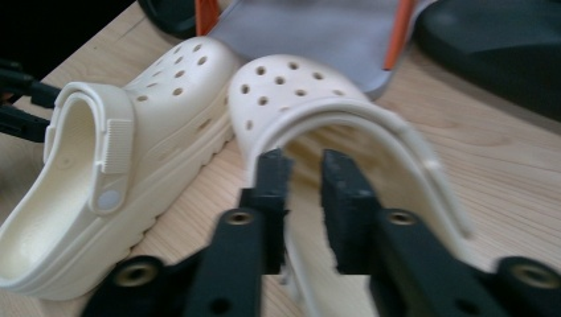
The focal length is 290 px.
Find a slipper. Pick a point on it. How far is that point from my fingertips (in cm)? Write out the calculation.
Where the fingertips would meet: pixel (302, 175), depth: about 11.2 cm
Slipper: pixel (135, 135), depth: about 20.5 cm
Forward = object depth - fingertip depth = 20.5 - 11.2 = 9.3 cm
Right of the fingertips: about -11.2 cm
Down from the fingertips: about -2.3 cm
Distance = sqrt(forward^2 + right^2 + down^2) = sqrt(9.3^2 + (-11.2)^2 + (-2.3)^2) = 14.7 cm
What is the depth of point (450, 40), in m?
0.226
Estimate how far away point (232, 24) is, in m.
0.363
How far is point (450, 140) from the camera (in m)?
0.210
